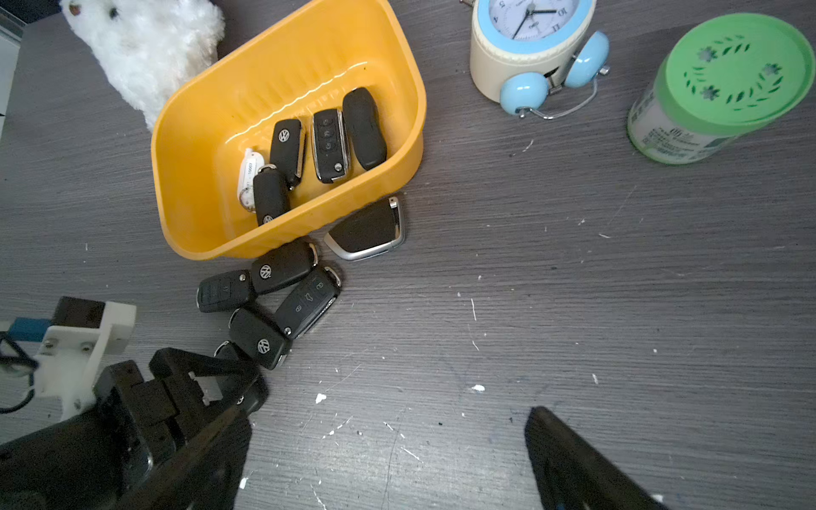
**How much more must the gripper move forward for its fingers to be level with the storage box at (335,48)? [cm] Number only.**
26.3

**Please state the horizontal and vertical adjustment that aligns the gripper's axis with the green container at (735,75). [cm] Number only. Positive means left and down.**
-19.1, -10.1

**how to center the jaws on the storage box? left or right, up or down, how much
[cm] Number only. Use signs: + is left and down.**
6.1, -13.2

**Check the distance from my fingertips to the black car key at (315,293). [cm] Number only.**
17.7

**After a 5cm push forward along its pointing axis, is the end effector still shy of the green container? Reply YES or NO.**
YES

